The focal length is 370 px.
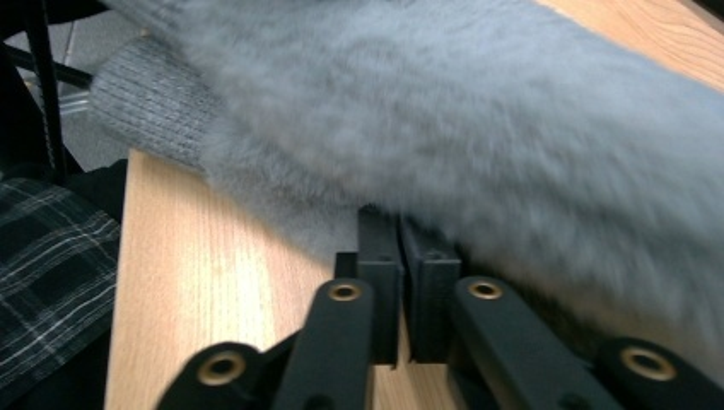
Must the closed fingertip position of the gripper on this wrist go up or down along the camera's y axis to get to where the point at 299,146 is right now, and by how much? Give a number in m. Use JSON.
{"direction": "up", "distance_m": 0.024}

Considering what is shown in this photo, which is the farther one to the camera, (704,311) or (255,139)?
(255,139)

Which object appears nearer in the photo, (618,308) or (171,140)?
(618,308)

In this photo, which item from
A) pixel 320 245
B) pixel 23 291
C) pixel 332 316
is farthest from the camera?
pixel 23 291

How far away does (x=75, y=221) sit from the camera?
9.36 inches

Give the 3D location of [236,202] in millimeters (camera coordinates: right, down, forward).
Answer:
(-51, -1, 150)

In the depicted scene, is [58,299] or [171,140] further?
[58,299]

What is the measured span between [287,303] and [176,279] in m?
0.044

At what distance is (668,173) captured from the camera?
0.222 feet

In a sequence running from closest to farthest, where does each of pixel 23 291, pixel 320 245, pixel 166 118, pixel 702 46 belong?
pixel 320 245
pixel 166 118
pixel 702 46
pixel 23 291

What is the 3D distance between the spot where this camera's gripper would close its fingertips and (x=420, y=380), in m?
0.048

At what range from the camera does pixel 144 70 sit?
5.85 inches

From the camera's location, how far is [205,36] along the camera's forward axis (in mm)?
138

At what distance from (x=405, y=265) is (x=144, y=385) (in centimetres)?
9.6

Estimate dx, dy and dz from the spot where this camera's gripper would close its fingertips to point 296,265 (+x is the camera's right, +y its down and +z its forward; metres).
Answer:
(-0.032, 0.015, 0.020)

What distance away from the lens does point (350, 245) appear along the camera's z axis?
114 millimetres

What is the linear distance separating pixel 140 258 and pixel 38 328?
109 millimetres

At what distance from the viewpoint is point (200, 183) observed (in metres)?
0.159

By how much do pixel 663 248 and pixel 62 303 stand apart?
26.3 centimetres

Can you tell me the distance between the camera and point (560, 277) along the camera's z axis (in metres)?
0.078

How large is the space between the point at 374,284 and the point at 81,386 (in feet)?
0.668

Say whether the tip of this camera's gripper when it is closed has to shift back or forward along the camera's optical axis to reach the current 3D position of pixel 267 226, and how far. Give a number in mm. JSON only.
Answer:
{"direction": "forward", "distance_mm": 32}

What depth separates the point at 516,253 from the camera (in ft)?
0.267

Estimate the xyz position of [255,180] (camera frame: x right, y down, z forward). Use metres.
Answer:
(-0.036, -0.008, 0.127)

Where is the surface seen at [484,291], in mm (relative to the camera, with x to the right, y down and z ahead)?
(24, 17, 72)

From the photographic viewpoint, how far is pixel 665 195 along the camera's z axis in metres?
0.067

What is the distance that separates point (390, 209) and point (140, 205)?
11.6 cm
